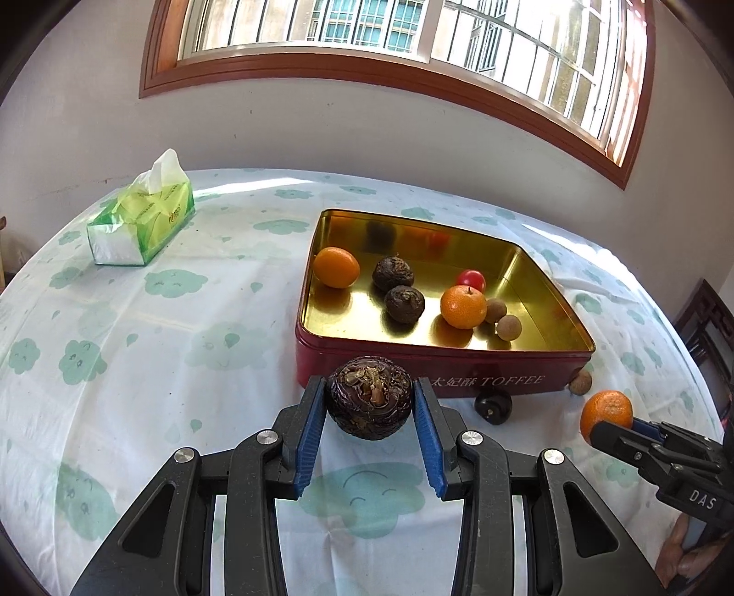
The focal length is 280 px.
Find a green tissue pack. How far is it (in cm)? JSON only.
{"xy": [136, 224], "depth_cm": 20.3}
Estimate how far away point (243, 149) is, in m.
0.57
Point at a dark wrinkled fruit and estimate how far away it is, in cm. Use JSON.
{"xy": [370, 392], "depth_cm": 10.5}
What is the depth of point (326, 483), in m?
0.13
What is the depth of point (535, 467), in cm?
6.5
